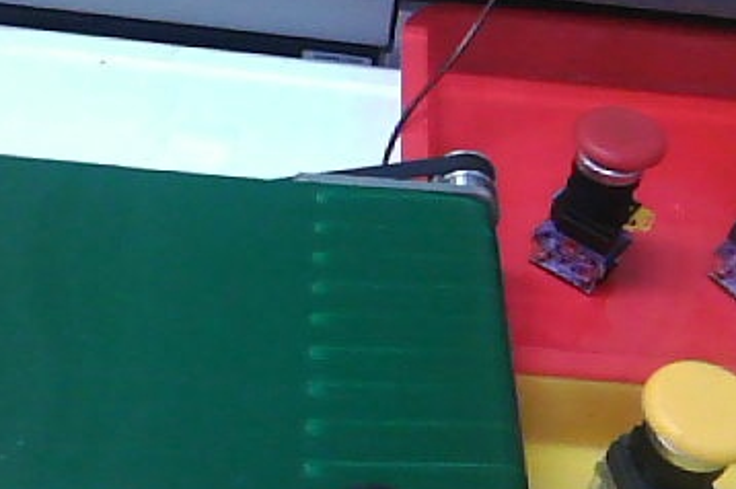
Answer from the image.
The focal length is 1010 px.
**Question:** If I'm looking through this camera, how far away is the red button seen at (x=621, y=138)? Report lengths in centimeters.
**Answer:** 40.5 centimeters

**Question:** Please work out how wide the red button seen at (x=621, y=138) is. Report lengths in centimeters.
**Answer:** 3.4 centimeters

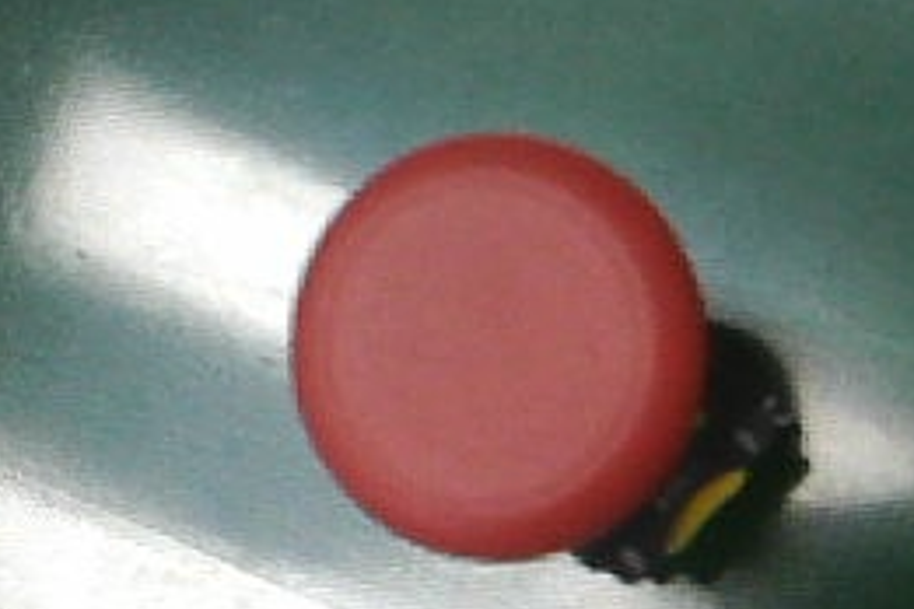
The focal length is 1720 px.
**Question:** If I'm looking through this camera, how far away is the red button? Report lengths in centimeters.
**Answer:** 14.4 centimeters

